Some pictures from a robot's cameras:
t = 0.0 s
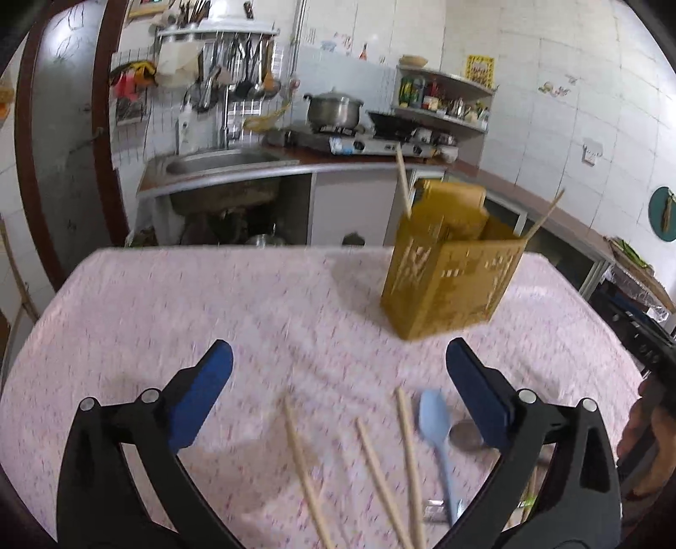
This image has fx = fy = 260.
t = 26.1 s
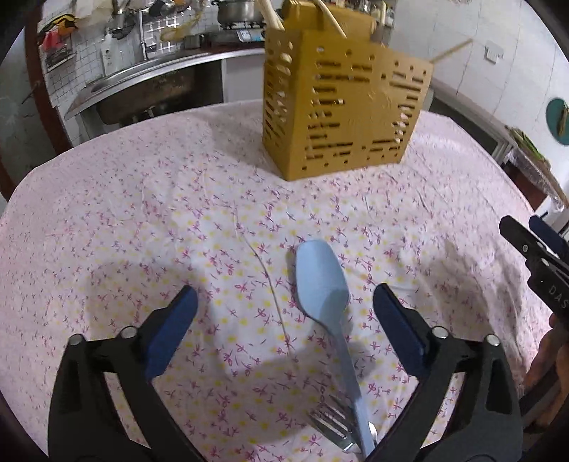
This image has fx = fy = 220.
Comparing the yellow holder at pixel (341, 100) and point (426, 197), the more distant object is point (426, 197).
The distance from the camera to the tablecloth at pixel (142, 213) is 0.16 m.
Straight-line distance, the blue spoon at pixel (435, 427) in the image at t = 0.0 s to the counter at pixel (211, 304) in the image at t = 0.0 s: 0.28 m.
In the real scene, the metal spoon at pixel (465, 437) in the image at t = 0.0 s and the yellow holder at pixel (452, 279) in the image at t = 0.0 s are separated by 0.16 m, point to point.
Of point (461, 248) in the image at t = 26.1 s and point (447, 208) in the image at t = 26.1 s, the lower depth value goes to point (461, 248) in the image at t = 26.1 s.
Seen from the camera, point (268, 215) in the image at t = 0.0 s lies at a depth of 1.33 m.
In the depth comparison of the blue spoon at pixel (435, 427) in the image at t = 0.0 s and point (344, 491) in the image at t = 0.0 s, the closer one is point (344, 491) in the image at t = 0.0 s.
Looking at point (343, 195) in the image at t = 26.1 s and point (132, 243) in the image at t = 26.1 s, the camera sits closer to point (132, 243) in the image at t = 26.1 s.
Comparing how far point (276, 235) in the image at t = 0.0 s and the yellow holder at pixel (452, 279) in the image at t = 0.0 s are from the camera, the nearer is the yellow holder at pixel (452, 279) in the image at t = 0.0 s.
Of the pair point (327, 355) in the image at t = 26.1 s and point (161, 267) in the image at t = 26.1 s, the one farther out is point (161, 267) in the image at t = 26.1 s.
